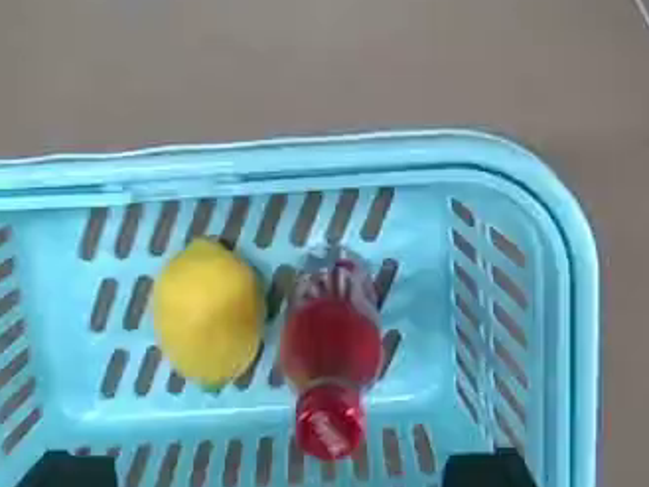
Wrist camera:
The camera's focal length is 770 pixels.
| the red drink bottle at [332, 347] depth (from camera) | 345 mm |
| the yellow fruit at [208, 310] depth (from camera) | 425 mm |
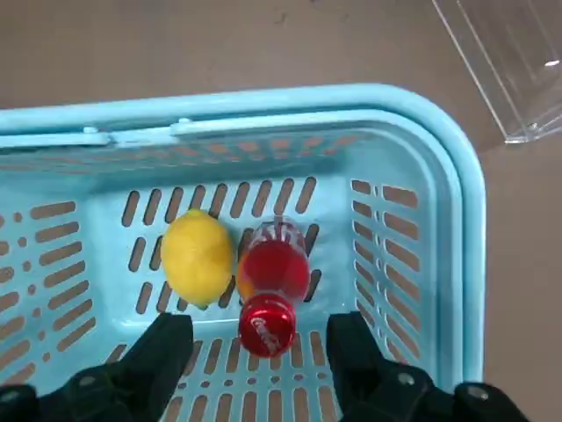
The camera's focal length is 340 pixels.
| the yellow fruit at [198, 257] depth (from camera) | 288 mm |
| pixel [435, 346] depth (from camera) | 189 mm |
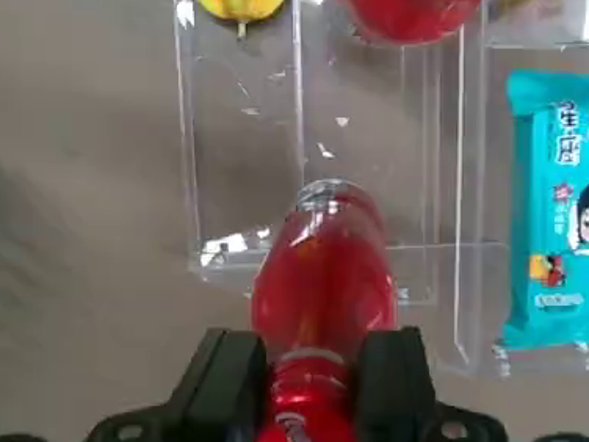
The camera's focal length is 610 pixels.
| pixel [437, 279] depth (from camera) | 445 mm |
| pixel [216, 362] depth (from camera) | 125 mm |
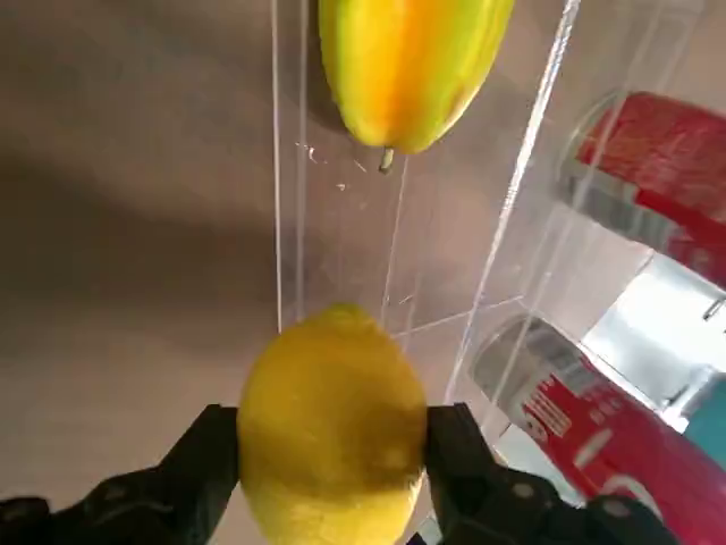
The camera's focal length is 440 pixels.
| pixel [668, 123] depth (from camera) | 153 mm |
| pixel [480, 327] depth (from camera) | 380 mm |
